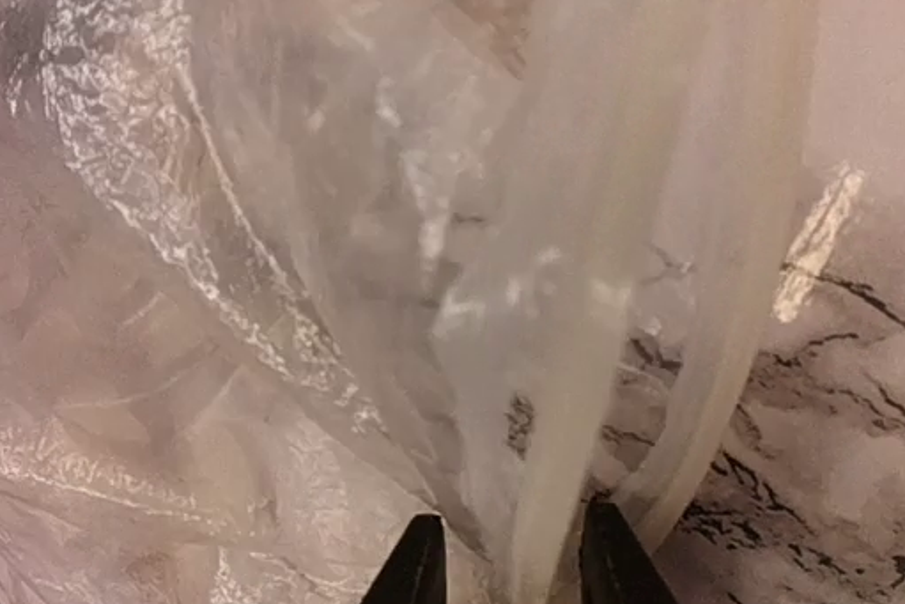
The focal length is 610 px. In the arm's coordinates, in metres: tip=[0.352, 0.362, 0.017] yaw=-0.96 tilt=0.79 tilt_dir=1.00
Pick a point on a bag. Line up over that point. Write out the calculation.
Bag: at (388, 123)
Spot straight below the gripper: (523, 530)
Offset right in the image ≈ -0.030 m
Offset up in the image ≈ 0.083 m
Image right, in the arm's axes = (cos(yaw), sin(yaw)) = (cos(-0.96), sin(-0.96)) = (0.574, -0.819)
Image up, in the arm's axes = (-sin(yaw), cos(yaw)) = (0.819, 0.574)
Move = offset right · image right + offset up · image up = -0.030 · (0.574, -0.819) + 0.083 · (0.819, 0.574) = (0.051, 0.072) m
Target = tip + move = (0.352, 0.362) + (0.051, 0.072) = (0.403, 0.434) m
Distance to move = √(0.051² + 0.072²) = 0.088 m
Lined up to begin with (within 0.02 m)? 0.088 ≥ 0.02, so no
